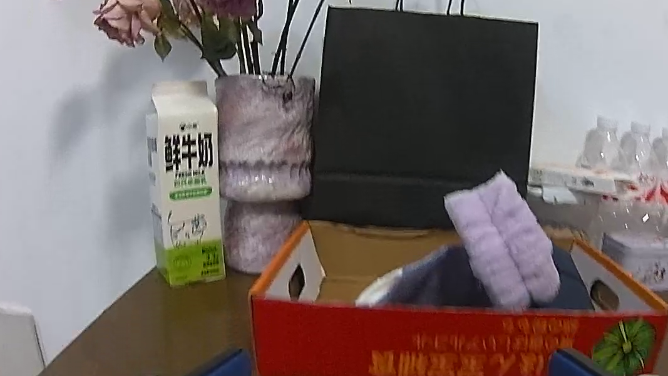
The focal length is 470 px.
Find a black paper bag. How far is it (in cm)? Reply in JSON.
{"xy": [425, 100], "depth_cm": 52.4}
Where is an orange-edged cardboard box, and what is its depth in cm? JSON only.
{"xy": [310, 332], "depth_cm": 32.3}
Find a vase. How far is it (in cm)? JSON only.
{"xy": [265, 114], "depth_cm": 50.0}
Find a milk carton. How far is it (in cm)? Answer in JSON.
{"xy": [181, 125], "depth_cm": 46.2}
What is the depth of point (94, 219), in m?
0.637
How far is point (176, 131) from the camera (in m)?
0.460
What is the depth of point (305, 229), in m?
0.514
